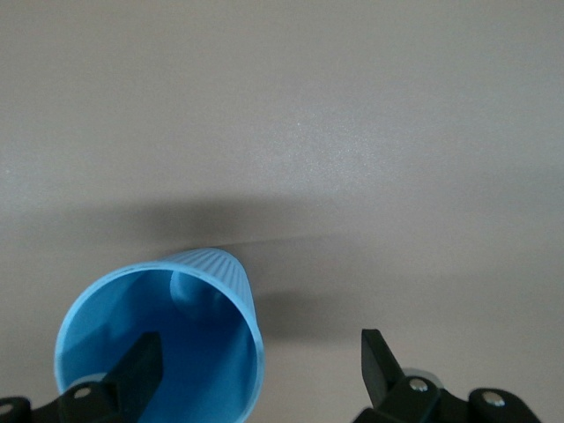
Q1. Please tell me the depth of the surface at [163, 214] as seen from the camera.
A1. 23.2 cm

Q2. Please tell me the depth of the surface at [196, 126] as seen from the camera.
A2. 22.7 cm

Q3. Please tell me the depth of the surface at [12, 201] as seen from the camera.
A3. 22.7 cm

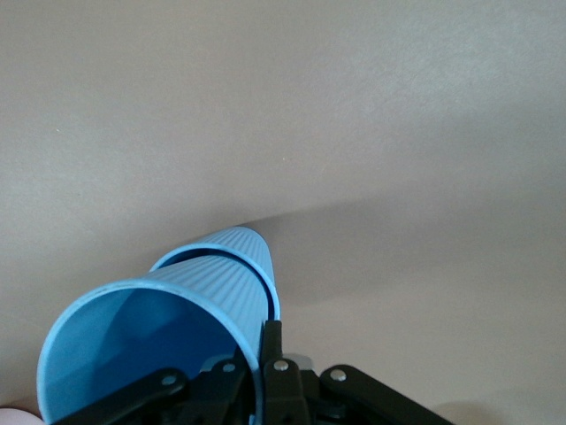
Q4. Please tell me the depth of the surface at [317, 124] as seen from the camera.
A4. 27.4 cm

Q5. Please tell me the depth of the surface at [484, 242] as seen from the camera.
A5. 28.8 cm

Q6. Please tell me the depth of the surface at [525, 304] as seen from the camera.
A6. 29.6 cm

